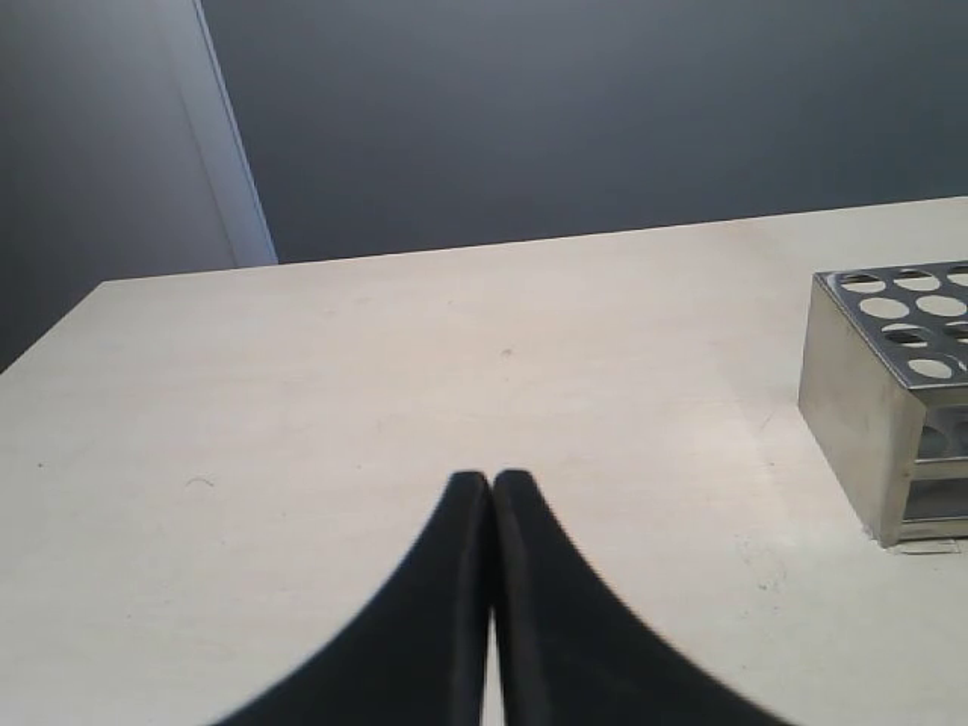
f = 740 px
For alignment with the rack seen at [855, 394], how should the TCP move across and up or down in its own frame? Right: 0.178 m, then down: 0.084 m
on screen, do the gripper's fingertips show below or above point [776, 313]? Below
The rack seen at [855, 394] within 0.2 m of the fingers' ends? No
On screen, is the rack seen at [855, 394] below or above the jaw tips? Above
